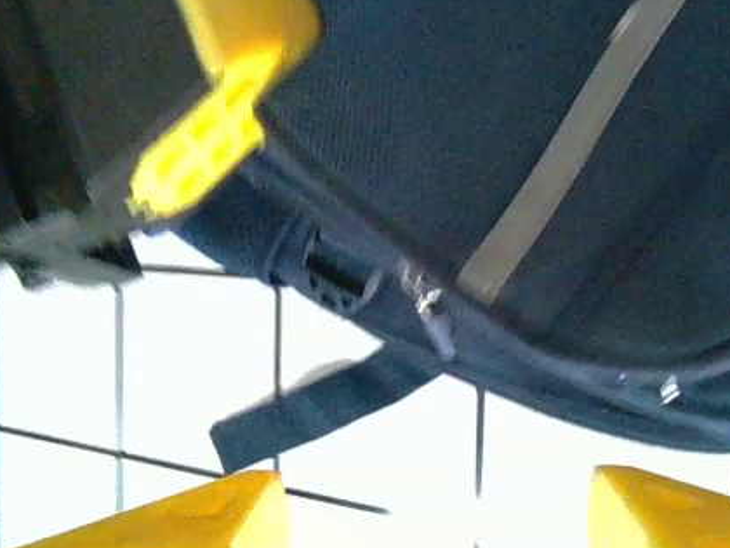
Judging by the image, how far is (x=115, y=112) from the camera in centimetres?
15.3

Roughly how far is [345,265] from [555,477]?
4.76 inches

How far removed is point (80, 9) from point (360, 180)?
0.239 feet

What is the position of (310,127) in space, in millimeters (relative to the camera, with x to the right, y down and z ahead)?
(-13, -37, 173)

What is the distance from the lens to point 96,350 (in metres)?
0.381

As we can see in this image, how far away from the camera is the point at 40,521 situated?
0.410m

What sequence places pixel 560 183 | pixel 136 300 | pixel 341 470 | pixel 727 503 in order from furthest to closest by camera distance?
pixel 136 300 → pixel 341 470 → pixel 560 183 → pixel 727 503

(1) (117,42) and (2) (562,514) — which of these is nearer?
(1) (117,42)

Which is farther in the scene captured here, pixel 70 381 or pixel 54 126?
pixel 70 381

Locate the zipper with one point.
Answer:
(421, 294)

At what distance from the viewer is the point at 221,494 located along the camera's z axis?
84mm

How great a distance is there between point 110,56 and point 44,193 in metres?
0.034

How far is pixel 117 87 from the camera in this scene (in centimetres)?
15.3

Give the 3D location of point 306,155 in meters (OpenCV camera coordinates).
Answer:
(-0.014, -0.030, 0.173)

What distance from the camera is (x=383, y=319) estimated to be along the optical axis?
0.243 m

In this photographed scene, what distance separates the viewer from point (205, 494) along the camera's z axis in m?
0.085

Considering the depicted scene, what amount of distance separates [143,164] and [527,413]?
0.181 meters

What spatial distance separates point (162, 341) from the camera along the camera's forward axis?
359mm
